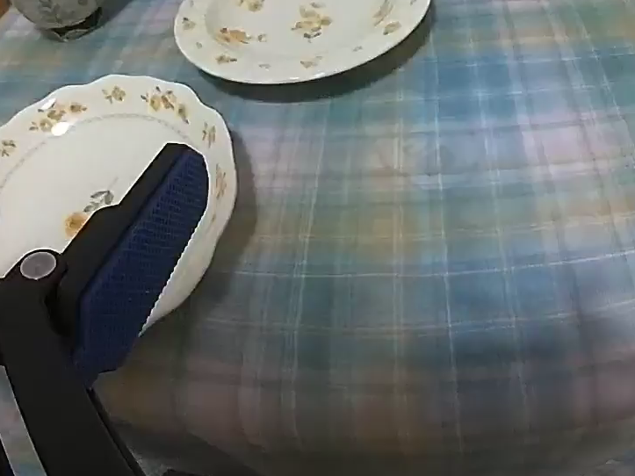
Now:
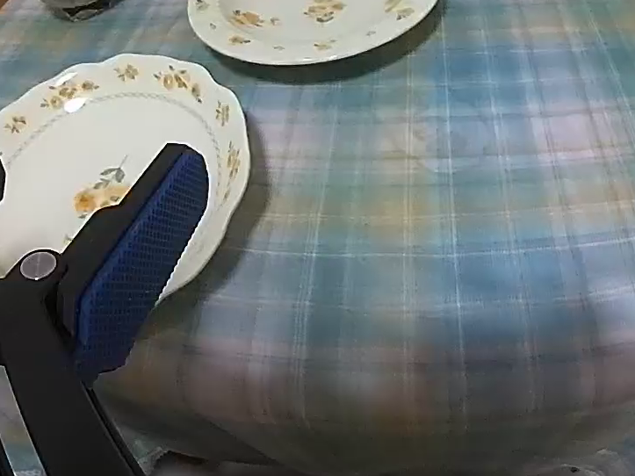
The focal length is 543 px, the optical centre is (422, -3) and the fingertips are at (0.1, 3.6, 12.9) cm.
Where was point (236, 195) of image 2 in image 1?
[223, 218]
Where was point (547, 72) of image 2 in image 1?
[537, 83]
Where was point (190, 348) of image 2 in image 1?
[181, 371]
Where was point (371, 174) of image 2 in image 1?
[360, 192]
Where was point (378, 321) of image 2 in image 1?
[368, 341]
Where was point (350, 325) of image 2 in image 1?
[340, 345]
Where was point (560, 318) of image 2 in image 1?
[554, 335]
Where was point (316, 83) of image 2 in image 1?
[304, 101]
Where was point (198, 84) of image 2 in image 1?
[185, 105]
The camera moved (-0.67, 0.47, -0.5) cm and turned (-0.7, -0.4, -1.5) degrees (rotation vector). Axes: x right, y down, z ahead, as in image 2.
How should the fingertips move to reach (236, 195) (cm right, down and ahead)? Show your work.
In image 1: (223, 218)
Lens distortion: too large to triangulate
Depth ~ 25.0 cm
Right of the camera ~ -9.4 cm
Down from the camera ~ 10.0 cm
Offset = (right, down, depth) - fingertips = (-9.4, 10.0, 25.0) - (0.1, 3.6, 12.9) = (-9.5, 6.4, 12.1) cm
Between the fingers? no
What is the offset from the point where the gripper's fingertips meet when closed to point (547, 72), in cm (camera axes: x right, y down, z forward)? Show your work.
In image 1: (537, 83)
Lens distortion: small
With the camera's turn undone = (537, 83) rotated by (0.7, 0.4, 1.5) degrees = (539, 79)
Disparity in x = 539 - 547 = -8 px, too small to triangulate
Depth ~ 37.3 cm
Right of the camera ~ 8.8 cm
Down from the camera ~ 5.3 cm
Offset = (right, down, depth) - fingertips = (8.8, 5.3, 37.3) - (0.1, 3.6, 12.9) = (8.7, 1.7, 24.4) cm
Between the fingers? no
